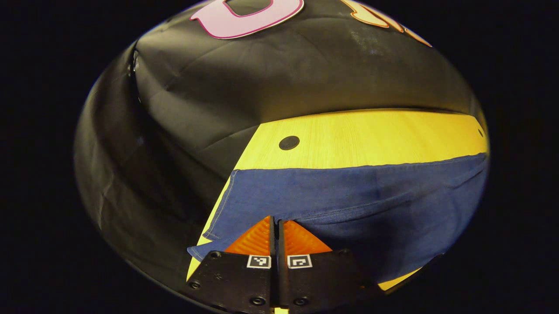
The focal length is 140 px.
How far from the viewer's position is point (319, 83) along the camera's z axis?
292 mm

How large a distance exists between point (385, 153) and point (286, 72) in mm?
308

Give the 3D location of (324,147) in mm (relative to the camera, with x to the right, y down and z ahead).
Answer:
(98, -31, 294)

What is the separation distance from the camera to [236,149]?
1.801 ft

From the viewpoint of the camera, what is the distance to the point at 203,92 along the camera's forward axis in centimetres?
35.5

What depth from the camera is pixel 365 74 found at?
0.231 metres

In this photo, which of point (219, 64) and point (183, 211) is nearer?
point (219, 64)

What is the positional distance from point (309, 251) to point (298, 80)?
1.229 ft

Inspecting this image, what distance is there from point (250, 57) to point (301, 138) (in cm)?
28.0

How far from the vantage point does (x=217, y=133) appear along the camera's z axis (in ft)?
1.614

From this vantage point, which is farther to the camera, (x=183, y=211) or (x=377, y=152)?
(x=183, y=211)

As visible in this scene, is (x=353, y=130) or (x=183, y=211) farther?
(x=183, y=211)

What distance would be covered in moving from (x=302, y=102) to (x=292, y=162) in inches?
7.90

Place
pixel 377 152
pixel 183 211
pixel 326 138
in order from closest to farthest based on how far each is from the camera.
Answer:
pixel 377 152, pixel 326 138, pixel 183 211

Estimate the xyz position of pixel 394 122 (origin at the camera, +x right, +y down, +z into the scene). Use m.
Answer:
(0.289, -0.105, 0.252)

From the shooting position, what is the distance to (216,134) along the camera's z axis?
0.494 m

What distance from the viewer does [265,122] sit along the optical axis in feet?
1.477

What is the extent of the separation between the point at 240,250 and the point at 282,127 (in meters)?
0.380

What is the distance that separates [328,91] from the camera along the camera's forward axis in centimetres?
30.9

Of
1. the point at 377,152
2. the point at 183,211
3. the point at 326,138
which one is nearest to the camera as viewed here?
the point at 377,152

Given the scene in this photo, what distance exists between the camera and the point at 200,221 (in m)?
0.479

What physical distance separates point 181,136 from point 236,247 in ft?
1.929

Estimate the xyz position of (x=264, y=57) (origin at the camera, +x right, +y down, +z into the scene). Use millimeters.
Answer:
(-35, -283, 252)
